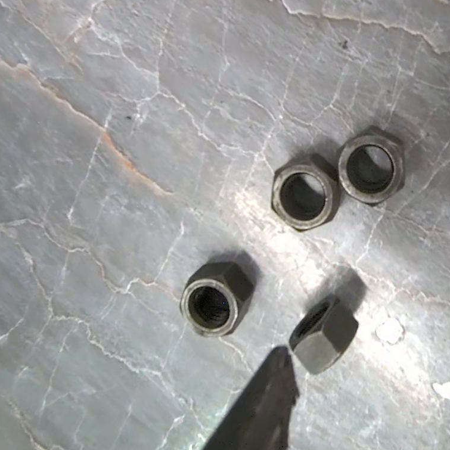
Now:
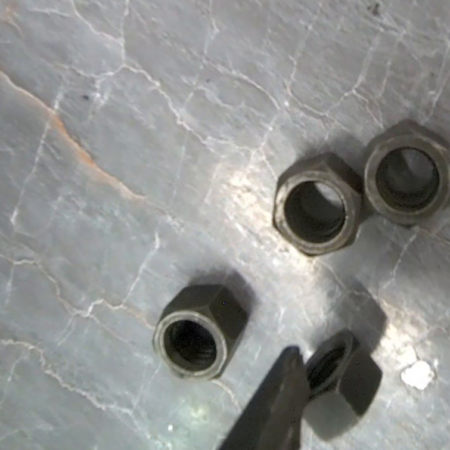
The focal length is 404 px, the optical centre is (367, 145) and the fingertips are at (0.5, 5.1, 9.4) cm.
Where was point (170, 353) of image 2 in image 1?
[193, 314]
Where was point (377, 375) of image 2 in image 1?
[355, 324]
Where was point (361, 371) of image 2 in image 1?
[341, 318]
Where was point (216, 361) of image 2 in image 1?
[229, 320]
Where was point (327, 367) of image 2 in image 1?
[315, 318]
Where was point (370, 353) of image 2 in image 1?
[351, 312]
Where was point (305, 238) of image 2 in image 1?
[296, 217]
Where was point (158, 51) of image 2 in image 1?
[184, 81]
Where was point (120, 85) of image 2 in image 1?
[155, 107]
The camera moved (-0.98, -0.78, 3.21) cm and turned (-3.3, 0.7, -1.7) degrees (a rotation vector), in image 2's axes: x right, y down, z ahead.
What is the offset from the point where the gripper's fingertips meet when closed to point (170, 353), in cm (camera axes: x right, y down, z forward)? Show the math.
Same point in image 1: (193, 314)
Lens distortion: small
Corrected for the turn = (193, 314) rotated by (3.3, -0.7, 1.7) degrees = (186, 283)
Parallax in y = 283 - 353 = -70 px
Pixels from centre = 283 - 145 = 138 px
Depth = (focal length * move down - pixels from centre * move ahead) / parallax = (404 * (-0.78) - 138 * 3.21) / (-70) = (-315.12 - 442.98) / (-70) = -758.1 / (-70) = 10.8 cm
Right of the camera: about -5.3 cm
Down from the camera: about 5.2 cm
Offset = (right, down, depth) - fingertips = (-5.3, 5.2, 10.8) - (0.5, 5.1, 9.4) = (-5.8, 0.1, 1.4) cm
Between the fingers? no
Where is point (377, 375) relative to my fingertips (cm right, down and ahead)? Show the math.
Same point in image 1: (355, 324)
Lens distortion: small
Corrected for the turn = (355, 324) rotated by (3.3, -0.7, 1.7) degrees = (346, 296)
Parallax in y = 296 - 375 = -79 px
Pixels from centre = 296 - 145 = 151 px
Depth = (focal length * move down - pixels from centre * move ahead) / parallax = (404 * (-0.78) - 151 * 3.21) / (-79) = (-315.12 - 484.71) / (-79) = -799.83 / (-79) = 10.1 cm
Right of the camera: about 0.2 cm
Down from the camera: about 5.4 cm
Offset = (right, down, depth) - fingertips = (0.2, 5.4, 10.1) - (0.5, 5.1, 9.4) = (-0.3, 0.3, 0.7) cm
Between the fingers? yes
